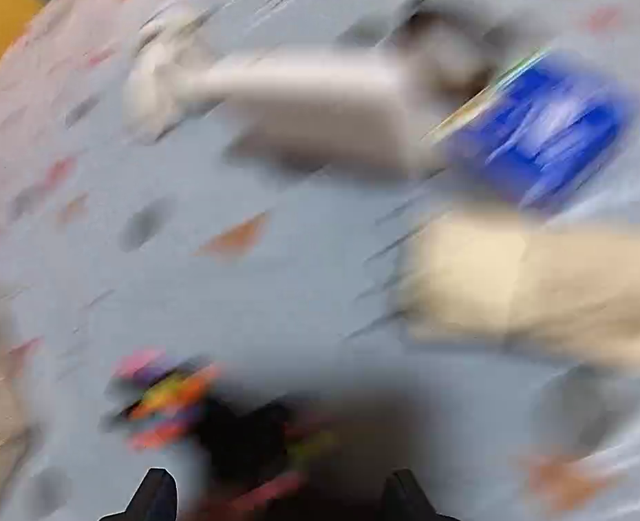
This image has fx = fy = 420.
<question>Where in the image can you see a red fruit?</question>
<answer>I can't tell, because I don't see any red fruit.</answer>
<question>Guess how far the point at x=590, y=304 is from the lens. (Unit: m) Answer in a sentence.</question>
<answer>The depth is 0.111 m.</answer>
<question>So how far away from us is the point at x=78, y=222 in this picture in m? Answer in a sentence.</question>
<answer>Its depth is about 0.272 m.</answer>
<question>Can you tell how far the blue packet at x=541, y=136 is from the camera in m? Tell me briefly.</question>
<answer>0.138 m from the camera.</answer>
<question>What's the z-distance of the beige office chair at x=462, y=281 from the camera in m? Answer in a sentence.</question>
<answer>There isn't a beige office chair in this view.</answer>
